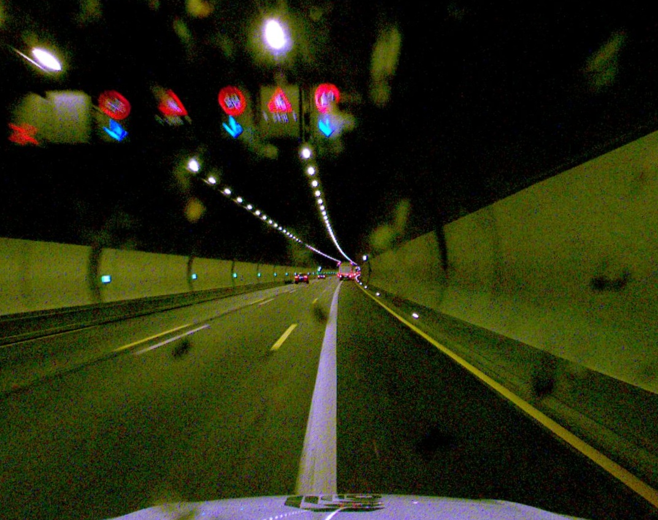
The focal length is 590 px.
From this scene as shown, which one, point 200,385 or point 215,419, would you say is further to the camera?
point 200,385

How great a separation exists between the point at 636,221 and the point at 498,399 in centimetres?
294

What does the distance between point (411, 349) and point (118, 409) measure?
6.41m

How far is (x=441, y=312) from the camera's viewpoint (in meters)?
19.9

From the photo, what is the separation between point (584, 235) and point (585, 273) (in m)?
0.60

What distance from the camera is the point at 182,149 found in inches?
692

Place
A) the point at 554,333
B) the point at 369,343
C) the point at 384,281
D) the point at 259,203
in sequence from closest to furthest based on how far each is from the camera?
the point at 554,333 < the point at 369,343 < the point at 384,281 < the point at 259,203

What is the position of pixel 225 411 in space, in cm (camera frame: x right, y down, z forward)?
(-115, 167, 659)

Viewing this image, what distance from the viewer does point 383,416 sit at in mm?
6374

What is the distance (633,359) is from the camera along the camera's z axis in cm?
733

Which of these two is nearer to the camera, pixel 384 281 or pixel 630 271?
pixel 630 271

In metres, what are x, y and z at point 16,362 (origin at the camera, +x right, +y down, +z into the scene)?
(-5.64, 1.83, 10.65)

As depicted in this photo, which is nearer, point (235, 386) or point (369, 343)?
point (235, 386)

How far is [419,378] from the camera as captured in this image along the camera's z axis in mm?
8563

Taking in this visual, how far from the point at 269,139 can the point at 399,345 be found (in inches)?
302

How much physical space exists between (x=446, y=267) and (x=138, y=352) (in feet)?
40.5

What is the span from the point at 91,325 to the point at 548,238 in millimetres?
13385

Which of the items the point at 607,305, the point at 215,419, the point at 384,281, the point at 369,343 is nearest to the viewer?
the point at 215,419

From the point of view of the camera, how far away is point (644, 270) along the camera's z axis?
750 centimetres

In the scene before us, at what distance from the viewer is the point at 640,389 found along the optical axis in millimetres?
6802

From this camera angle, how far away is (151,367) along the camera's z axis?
32.6 ft

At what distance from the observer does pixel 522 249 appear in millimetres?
12422

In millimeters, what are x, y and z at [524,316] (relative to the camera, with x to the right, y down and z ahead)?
(3854, 1115, 11765)
